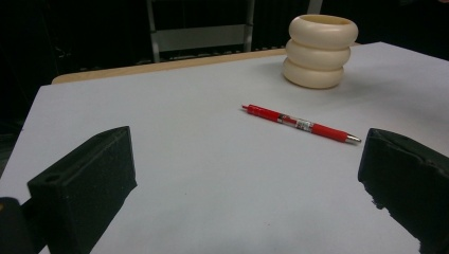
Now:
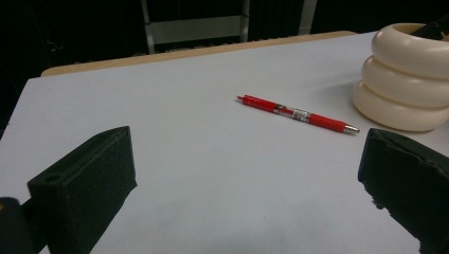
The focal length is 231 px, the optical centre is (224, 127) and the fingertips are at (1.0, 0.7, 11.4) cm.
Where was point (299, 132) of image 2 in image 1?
[302, 142]
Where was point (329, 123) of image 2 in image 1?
[332, 132]
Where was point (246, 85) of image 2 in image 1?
[250, 94]
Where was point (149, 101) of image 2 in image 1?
[155, 108]
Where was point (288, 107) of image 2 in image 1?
[291, 117]
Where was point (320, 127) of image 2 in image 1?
[323, 136]
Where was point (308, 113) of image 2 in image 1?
[311, 123]
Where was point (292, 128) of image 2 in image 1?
[295, 137]
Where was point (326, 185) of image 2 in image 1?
[328, 193]
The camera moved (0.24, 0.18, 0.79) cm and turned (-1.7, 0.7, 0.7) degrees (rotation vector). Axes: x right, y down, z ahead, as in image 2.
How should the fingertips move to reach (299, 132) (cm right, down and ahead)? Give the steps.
In image 1: (302, 142)
Lens distortion: small
With the camera's turn undone = (302, 142) rotated by (1.7, -0.7, -0.7) degrees = (299, 134)
Shift in y = 134 − 132 = 2 px, too small to triangulate
Depth by eye ≈ 26.0 cm
Right of the camera = (x − centre x) × depth ÷ focal length = (299 − 224) × 26.0 ÷ 231 = 8.4 cm
Down from the camera = (y − centre y) × depth ÷ focal length = (132 − 127) × 26.0 ÷ 231 = 0.6 cm
Offset = (right, down, depth) − fingertips = (8.4, 0.6, 26.0) − (1.0, 0.7, 11.4) = (7.4, -0.1, 14.6) cm
Would closing now pinch that exact spot? no
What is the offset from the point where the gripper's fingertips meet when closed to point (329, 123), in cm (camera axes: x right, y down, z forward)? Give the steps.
In image 1: (332, 132)
Lens distortion: small
With the camera's turn undone = (332, 132) rotated by (1.7, -0.7, -0.7) degrees = (329, 124)
Shift in y = 124 − 123 = 1 px, too small to triangulate
Depth by eye ≈ 26.1 cm
Right of the camera = (x − centre x) × depth ÷ focal length = (329 − 224) × 26.1 ÷ 231 = 11.9 cm
Down from the camera = (y − centre y) × depth ÷ focal length = (123 − 127) × 26.1 ÷ 231 = -0.5 cm
Offset = (right, down, depth) − fingertips = (11.9, -0.5, 26.1) − (1.0, 0.7, 11.4) = (10.9, -1.2, 14.7) cm
Would closing now pinch that exact spot? no
